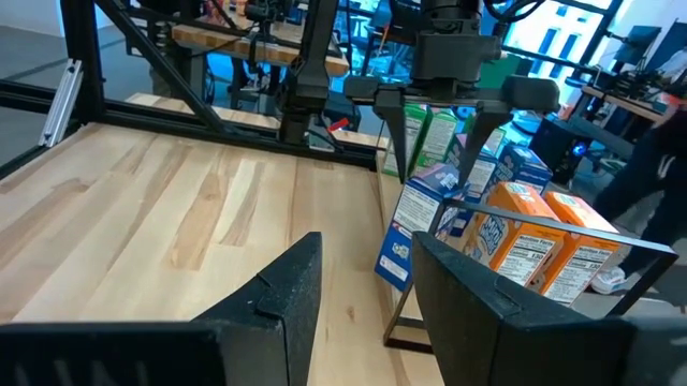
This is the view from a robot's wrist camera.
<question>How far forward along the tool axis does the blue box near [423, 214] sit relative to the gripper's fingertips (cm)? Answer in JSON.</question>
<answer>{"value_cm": 20.2}</answer>
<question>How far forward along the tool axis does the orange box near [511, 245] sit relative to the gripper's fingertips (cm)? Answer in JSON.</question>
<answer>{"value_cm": 19.0}</answer>
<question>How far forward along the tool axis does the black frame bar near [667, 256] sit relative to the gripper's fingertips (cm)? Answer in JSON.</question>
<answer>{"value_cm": 15.8}</answer>
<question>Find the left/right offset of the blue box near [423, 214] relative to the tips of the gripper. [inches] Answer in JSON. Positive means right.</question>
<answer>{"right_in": 2.6}</answer>
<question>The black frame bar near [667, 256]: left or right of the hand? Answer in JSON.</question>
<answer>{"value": "right"}</answer>
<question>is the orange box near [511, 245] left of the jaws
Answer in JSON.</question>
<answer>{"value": false}</answer>
